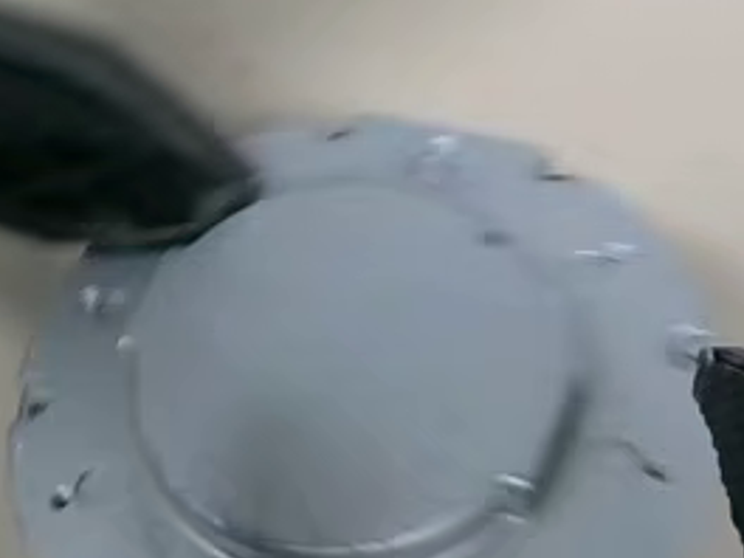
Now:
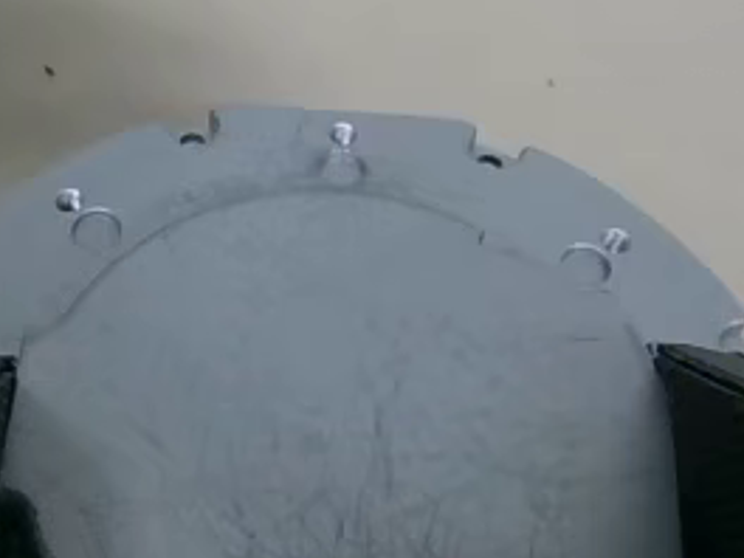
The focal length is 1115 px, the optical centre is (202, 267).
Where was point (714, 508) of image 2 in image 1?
on the gripper
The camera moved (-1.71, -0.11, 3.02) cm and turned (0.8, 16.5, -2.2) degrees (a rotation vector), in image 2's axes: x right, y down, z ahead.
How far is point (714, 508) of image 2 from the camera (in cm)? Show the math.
Same point in image 1: it moves with the camera, so can't triangulate
Depth by eye ≈ 8.6 cm
